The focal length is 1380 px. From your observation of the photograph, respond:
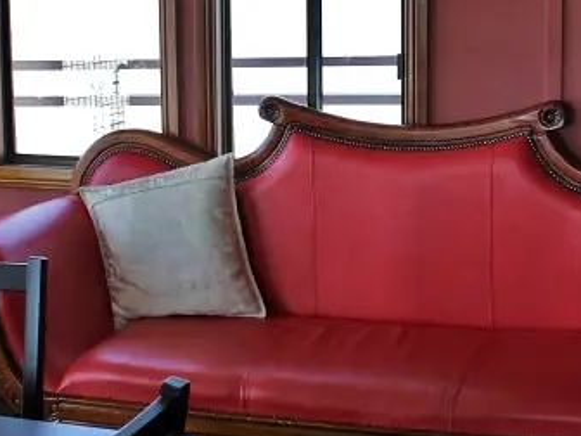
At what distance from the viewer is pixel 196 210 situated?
4.06 meters

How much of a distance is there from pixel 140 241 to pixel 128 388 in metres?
0.54

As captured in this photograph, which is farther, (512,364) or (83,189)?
(83,189)

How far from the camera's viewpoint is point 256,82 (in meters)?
4.40

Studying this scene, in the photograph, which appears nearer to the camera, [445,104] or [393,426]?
[393,426]

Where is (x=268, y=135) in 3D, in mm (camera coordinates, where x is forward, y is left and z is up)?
(4223, 66, 251)

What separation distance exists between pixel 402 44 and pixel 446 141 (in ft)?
1.12

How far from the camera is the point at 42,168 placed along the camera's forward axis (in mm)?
4603

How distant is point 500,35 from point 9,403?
1749 mm

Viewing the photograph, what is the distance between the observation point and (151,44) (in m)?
4.50

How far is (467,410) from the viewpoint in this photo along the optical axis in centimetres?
338

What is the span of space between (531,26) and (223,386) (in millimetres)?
1383

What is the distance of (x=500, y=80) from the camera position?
13.3ft

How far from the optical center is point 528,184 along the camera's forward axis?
3.92 meters

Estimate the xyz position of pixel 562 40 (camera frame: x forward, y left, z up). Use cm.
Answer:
(396, -79, 51)

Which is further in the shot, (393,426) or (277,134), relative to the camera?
(277,134)

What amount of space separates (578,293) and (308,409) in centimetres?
88

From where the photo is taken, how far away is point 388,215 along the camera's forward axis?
404 cm

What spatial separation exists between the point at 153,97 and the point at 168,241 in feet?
2.20

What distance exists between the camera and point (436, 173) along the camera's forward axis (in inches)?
158

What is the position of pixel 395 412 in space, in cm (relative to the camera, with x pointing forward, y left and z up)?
(344, -26, -48)
